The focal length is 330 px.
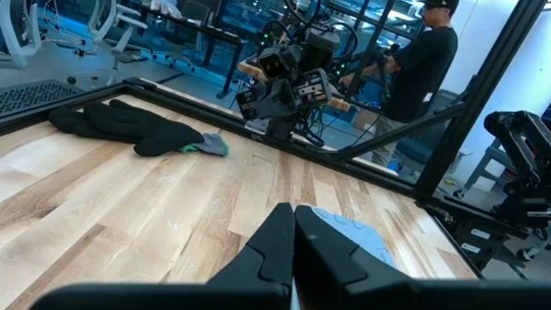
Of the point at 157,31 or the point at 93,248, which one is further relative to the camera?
the point at 157,31

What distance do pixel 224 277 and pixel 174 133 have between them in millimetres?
534

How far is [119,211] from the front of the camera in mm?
355

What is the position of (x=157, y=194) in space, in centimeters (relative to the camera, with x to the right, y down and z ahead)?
(-14.9, 5.0, 41.0)

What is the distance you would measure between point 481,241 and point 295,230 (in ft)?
2.731

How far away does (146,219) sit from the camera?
35.8 cm

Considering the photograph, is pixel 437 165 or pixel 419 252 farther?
pixel 437 165

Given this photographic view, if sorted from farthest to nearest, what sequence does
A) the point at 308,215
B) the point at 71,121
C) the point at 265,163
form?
the point at 265,163, the point at 71,121, the point at 308,215

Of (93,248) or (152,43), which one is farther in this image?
(152,43)

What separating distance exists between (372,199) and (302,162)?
16.0 cm

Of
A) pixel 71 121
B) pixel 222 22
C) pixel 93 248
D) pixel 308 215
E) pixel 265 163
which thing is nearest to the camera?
pixel 308 215

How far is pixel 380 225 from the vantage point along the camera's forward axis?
555 millimetres

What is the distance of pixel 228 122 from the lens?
0.733 m

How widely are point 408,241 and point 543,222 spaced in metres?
0.403

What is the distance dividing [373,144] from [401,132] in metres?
0.063

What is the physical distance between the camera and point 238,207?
0.450 meters

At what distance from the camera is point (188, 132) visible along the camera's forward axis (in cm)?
59.1

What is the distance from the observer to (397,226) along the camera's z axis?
575 mm

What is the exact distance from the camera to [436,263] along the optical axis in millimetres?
499

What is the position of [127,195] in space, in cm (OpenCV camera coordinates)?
(-17.8, 4.8, 38.7)

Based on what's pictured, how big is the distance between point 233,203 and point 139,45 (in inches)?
150.86

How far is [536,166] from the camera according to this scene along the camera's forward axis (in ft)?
2.423

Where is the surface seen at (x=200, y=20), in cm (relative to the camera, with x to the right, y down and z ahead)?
(-81.7, -145.4, 358.9)
